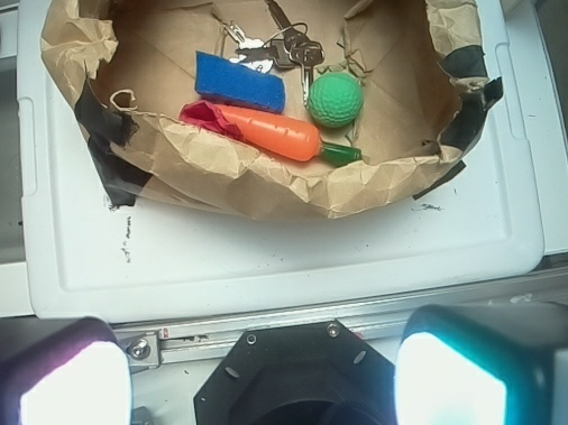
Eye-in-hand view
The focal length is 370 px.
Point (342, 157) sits 290 mm from the camera.
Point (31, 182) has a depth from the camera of 279 mm.
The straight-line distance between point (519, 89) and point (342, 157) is 167 mm.
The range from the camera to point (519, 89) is 313 mm.
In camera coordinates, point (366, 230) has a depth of 295 mm.
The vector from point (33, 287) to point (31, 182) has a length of 85 mm.
